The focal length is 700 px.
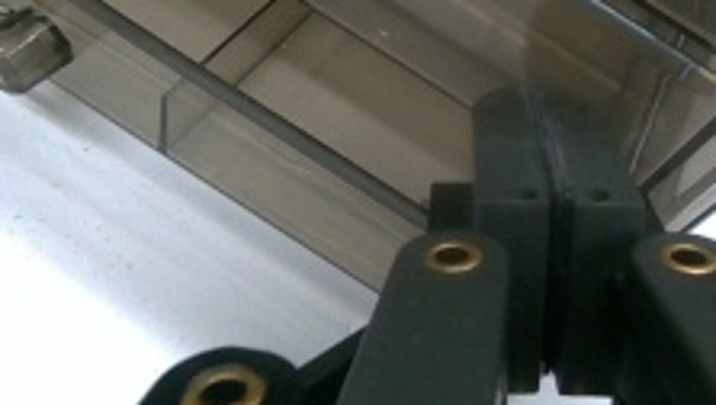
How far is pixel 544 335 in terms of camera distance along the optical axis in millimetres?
82

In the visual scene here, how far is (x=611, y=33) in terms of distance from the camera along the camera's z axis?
3.41 inches

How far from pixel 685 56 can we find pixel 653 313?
38 mm

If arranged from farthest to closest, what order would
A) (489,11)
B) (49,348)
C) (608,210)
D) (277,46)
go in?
(277,46) → (49,348) → (489,11) → (608,210)

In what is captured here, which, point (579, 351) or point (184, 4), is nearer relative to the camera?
point (579, 351)

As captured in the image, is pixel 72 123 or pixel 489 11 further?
pixel 72 123

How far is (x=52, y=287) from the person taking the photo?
12.4 centimetres

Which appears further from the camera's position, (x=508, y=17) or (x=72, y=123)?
(x=72, y=123)

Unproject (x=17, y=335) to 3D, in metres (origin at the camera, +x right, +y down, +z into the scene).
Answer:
(-0.051, 0.020, 0.119)

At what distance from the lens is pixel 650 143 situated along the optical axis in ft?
0.274

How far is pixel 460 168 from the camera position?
13.8 cm

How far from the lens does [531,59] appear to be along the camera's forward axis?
8.4 cm

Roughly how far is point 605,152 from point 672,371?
0.030 meters

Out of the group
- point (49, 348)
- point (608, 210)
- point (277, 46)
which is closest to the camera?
point (608, 210)

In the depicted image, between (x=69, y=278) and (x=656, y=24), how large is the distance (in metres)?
0.100

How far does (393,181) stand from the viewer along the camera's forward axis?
133 millimetres

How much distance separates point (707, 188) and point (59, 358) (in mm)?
101

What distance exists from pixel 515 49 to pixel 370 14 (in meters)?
0.031

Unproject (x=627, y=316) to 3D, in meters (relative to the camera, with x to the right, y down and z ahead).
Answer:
(0.029, 0.012, 0.072)

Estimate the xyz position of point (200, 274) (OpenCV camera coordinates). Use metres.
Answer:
(-0.026, 0.012, 0.129)

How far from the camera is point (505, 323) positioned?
0.206 feet

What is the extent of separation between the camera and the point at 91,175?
0.438 feet

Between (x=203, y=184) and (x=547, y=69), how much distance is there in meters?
0.076
